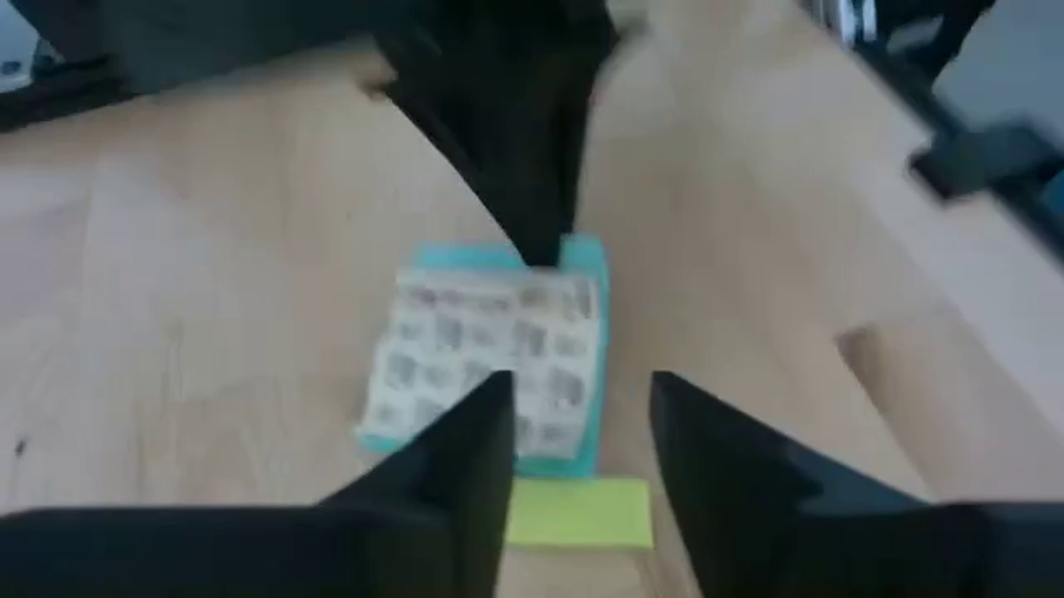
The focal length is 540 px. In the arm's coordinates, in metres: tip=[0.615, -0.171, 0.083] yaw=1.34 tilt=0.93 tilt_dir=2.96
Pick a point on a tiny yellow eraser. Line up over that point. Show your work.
Tiny yellow eraser: at (579, 510)
Where the gripper would land: (586, 486)
Error right in the picture ≈ -0.002 m
Error up in the picture ≈ -0.008 m
Picture right, in the arm's axes = (cos(yaw), sin(yaw)) = (cos(1.34), sin(1.34)) = (0.229, 0.973)
Picture up, in the arm's axes = (-sin(yaw), cos(yaw)) = (-0.973, 0.229)
Move = error right × picture right + error up × picture up = -0.002 × (0.229, 0.973) + (-0.008) × (-0.973, 0.229) = (0.007, -0.004) m
New position = tip + move = (0.615, -0.171) + (0.007, -0.004) = (0.622, -0.175) m
Length of the move = √(0.007² + (-0.004)²) = 0.008 m
Lined up already (within 0.02 m)? 0.008 < 0.02, so yes
